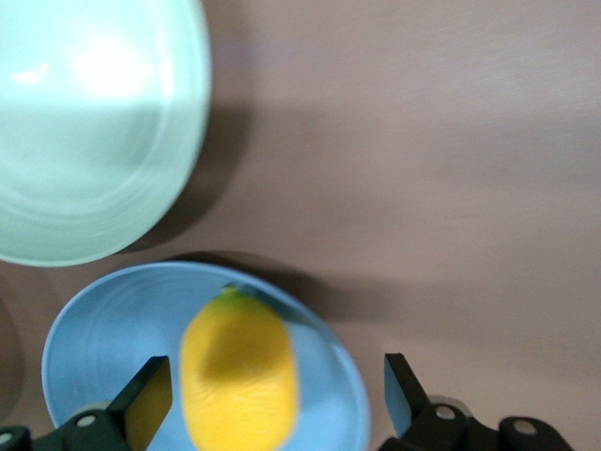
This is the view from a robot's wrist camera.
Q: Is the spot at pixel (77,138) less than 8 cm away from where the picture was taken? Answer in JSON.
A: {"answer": false}
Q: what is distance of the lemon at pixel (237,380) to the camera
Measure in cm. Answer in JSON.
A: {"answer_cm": 16.5}
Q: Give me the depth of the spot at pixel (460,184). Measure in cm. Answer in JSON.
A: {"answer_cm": 18.5}
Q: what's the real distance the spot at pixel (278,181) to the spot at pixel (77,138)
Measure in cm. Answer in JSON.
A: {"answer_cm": 11.1}
